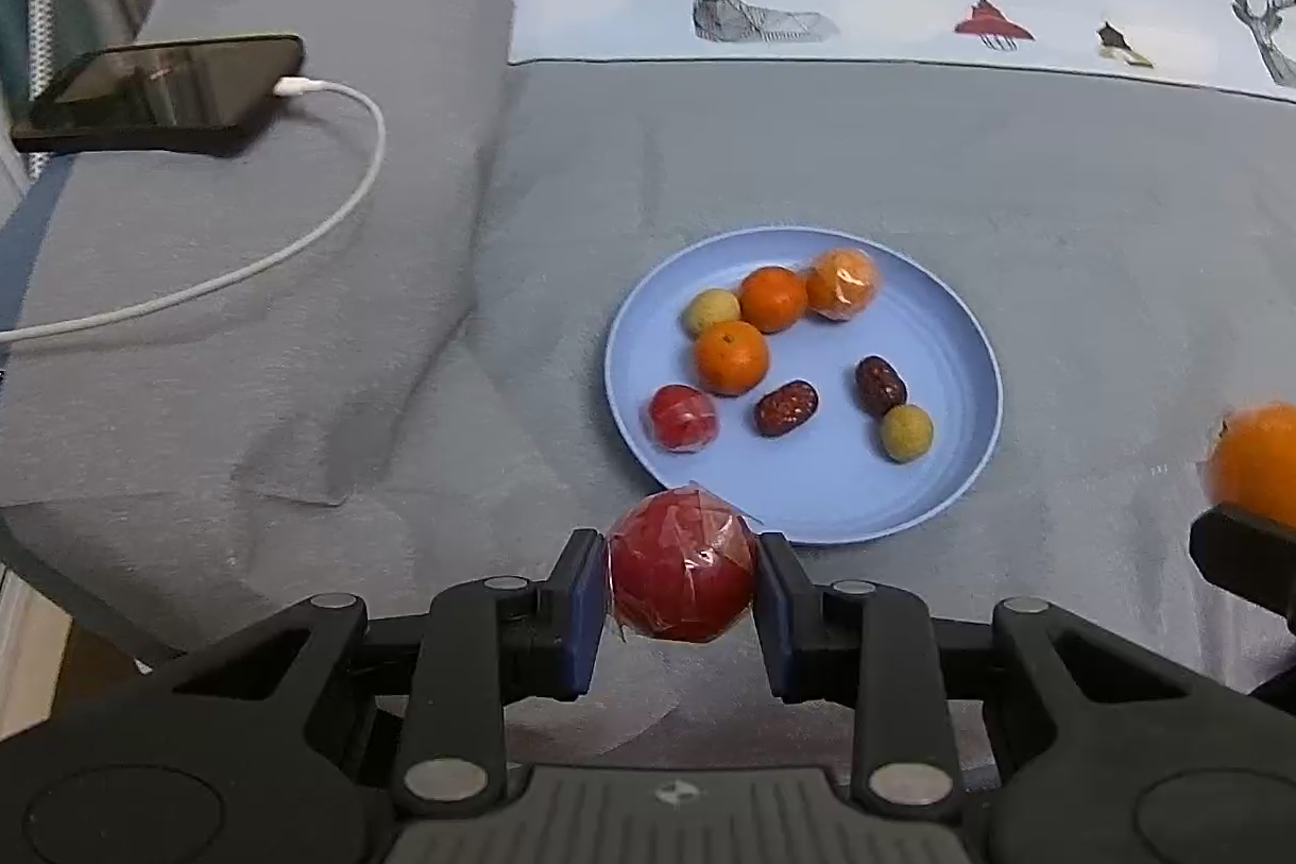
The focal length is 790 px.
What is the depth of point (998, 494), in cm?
36.5
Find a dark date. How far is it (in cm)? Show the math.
Pixel: (786, 408)
Edges: (755, 425), (816, 391)
Size in pixels = √((816 − 755)² + (425 − 391)²) = 70 px
Physical size ≈ 3.4 cm
Distance = focal length × physical size / size in pixels = 790 × 3.4 / 70 = 38.4 cm
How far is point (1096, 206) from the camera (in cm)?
50.2
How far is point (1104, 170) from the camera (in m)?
0.528
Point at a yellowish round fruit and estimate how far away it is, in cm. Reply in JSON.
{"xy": [709, 307], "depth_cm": 41.0}
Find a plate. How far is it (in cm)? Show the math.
Pixel: (821, 485)
Edges: (625, 302), (988, 458)
Size in pixels = √((988 − 625)² + (458 − 302)²) = 395 px
Physical size ≈ 20.0 cm
Distance = focal length × physical size / size in pixels = 790 × 20.0 / 395 = 40.0 cm
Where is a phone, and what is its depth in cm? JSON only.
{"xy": [154, 97], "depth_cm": 29.2}
